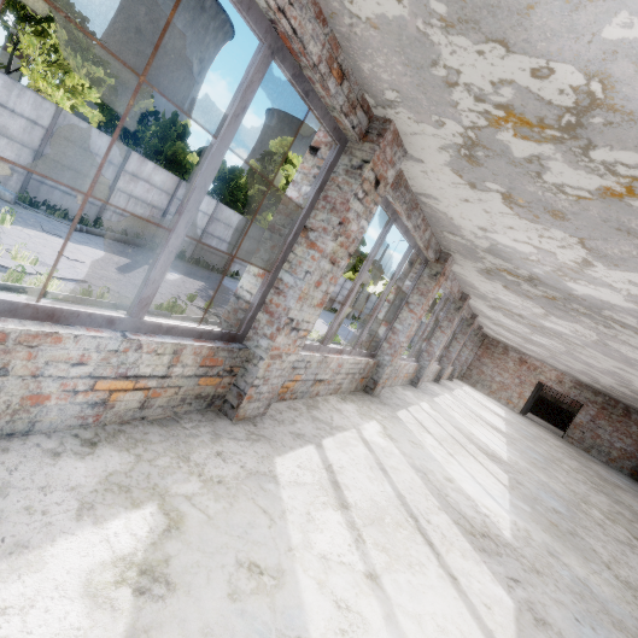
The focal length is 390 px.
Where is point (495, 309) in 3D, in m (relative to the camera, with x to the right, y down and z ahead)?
(5.24, -0.31, 11.68)

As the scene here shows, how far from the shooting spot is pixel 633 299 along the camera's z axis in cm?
482

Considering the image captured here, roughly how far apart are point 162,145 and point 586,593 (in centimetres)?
2606

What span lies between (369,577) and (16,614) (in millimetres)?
2064

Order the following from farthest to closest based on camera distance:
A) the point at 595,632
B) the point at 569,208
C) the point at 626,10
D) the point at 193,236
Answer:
the point at 193,236
the point at 595,632
the point at 569,208
the point at 626,10

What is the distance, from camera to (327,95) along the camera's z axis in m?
2.92

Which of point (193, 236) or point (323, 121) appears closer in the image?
point (323, 121)

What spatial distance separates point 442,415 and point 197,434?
788cm

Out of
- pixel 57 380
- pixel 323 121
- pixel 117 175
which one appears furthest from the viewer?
pixel 117 175

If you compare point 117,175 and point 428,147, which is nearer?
point 428,147

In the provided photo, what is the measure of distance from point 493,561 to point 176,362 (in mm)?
3603

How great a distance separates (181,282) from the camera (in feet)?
49.0

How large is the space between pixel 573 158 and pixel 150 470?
3.58 metres

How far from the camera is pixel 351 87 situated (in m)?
3.08

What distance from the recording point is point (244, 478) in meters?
3.03

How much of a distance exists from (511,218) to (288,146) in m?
27.3

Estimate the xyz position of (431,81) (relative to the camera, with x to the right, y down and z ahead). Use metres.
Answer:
(0.77, -1.65, 2.64)

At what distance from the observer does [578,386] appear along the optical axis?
72.2 ft

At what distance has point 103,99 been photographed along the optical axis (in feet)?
62.5

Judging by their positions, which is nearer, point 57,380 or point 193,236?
point 57,380

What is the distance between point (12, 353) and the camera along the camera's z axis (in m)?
1.97

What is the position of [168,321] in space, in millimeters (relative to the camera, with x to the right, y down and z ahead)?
(-1165, 14, 2941)

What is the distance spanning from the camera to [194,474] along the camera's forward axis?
2762 mm
